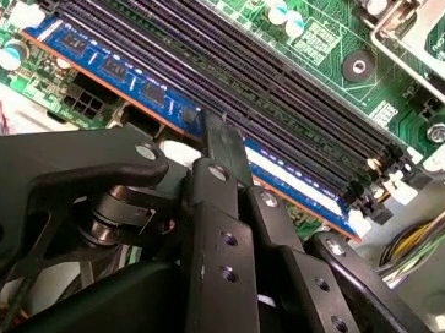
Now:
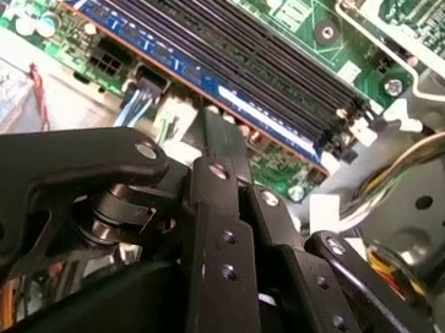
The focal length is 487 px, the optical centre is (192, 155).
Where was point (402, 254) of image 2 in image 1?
[436, 317]
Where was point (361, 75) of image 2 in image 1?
[397, 117]
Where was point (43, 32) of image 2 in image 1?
[6, 65]
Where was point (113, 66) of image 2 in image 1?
[93, 107]
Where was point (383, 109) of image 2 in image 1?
[423, 157]
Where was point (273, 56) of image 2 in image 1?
[292, 96]
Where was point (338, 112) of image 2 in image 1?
[369, 162]
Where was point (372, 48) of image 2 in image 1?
[412, 85]
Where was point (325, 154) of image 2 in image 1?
[353, 213]
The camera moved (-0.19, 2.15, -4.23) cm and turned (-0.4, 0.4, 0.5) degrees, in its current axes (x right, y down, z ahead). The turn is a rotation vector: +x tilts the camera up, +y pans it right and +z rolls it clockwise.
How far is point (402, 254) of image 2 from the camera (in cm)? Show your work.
Match in image 1: (436, 317)
Lens distortion: small
With the camera's turn undone = (436, 317) rotated by (0.4, -0.4, -0.5) degrees = (433, 311)
Disparity in y = 311 - 254 = 57 px
Pixels from centre = 311 - 155 = 156 px
Depth = (focal length * move down - pixels from centre * move ahead) / disparity = (487 * 2.15 - 156 * (-4.23)) / 57 = (1047.05 - (-659.88)) / 57 = 1706.93 / 57 = 29.9 cm
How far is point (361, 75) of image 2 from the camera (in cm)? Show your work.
Match in image 1: (397, 117)
Lens distortion: small
With the camera's turn undone = (397, 117) rotated by (0.4, -0.4, -0.5) degrees = (393, 112)
Disparity in y = 112 - 75 = 37 px
Pixels from centre = 112 - 155 = -43 px
Depth = (focal length * move down - pixels from centre * move ahead) / disparity = (487 * 2.15 - (-43) * (-4.23)) / 37 = (1047.05 - 181.89) / 37 = 865.16 / 37 = 23.4 cm
